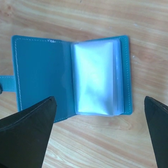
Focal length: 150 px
- depth of the teal-blue card holder located at (40, 75)
Report lengths in inches. Digits only.
= 6.9
- distance from camera to the surface at (80, 129) in inches? Digits only.
= 8.9
- Depth of the surface at (117, 11) from the viewer in inches? Digits only.
= 7.6
- 3.5 in: is the surface at (45, 115) farther than that from the camera? (Y/N)
= Y
- The surface at (63, 21) and the teal-blue card holder located at (40, 75): distance in inches? Digits only.
= 3.8
- The surface at (69, 50) or the surface at (21, 159), farther from camera?
= surface at (69, 50)
